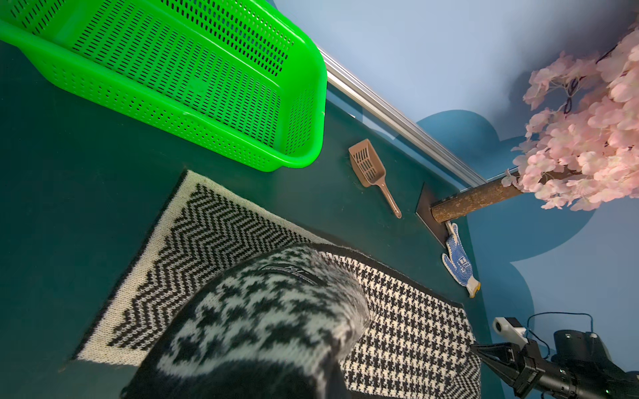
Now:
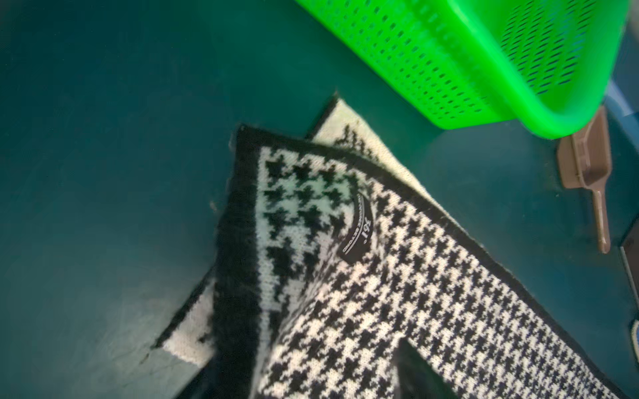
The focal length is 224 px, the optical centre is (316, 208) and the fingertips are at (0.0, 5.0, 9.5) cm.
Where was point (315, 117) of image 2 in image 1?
[175, 183]
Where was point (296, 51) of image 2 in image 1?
[152, 148]
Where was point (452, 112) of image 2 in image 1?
[260, 163]
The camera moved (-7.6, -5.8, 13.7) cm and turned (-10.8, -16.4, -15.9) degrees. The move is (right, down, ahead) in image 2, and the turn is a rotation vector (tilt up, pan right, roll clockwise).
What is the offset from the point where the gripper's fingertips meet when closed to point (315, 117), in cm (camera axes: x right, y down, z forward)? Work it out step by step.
In image 1: (175, 183)
Lens distortion: small
Without the rotation = (175, 183) rotated by (10.8, 16.4, 15.9) degrees = (264, 118)
Disparity in x = 264 - 315 = -51 px
Pixels from centre = 264 - 316 = -52 px
Depth = (focal length × move right - pixels from centre × move ahead) / disparity = (224 × (-7.6) - (-52) × 13.7) / (-51) = (-1702.4 - (-712.4)) / (-51) = -990 / (-51) = 19.4 cm
Right of the camera ≈ -0.1 cm
Down from the camera ≈ -7.4 cm
From the fingertips = (right, down, depth) - fingertips = (-0.1, -7.4, 19.4) - (0.0, 5.0, 9.5) = (-0.1, -12.4, 9.9) cm
Between the fingers? no
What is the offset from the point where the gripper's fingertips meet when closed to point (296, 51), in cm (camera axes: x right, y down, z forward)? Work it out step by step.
In image 1: (152, 148)
Lens distortion: small
Without the rotation = (152, 148) rotated by (10.8, 16.4, 15.9) degrees = (251, 79)
Disparity in x = 251 - 296 = -45 px
Pixels from centre = 251 - 316 = -65 px
Depth = (focal length × move right - pixels from centre × move ahead) / disparity = (224 × (-7.6) - (-65) × 13.7) / (-45) = (-1702.4 - (-890.5)) / (-45) = -811.9 / (-45) = 18.0 cm
Right of the camera ≈ -1.6 cm
Down from the camera ≈ -11.9 cm
From the fingertips = (right, down, depth) - fingertips = (-1.6, -11.9, 18.0) - (0.0, 5.0, 9.5) = (-1.6, -16.9, 8.5) cm
Between the fingers? no
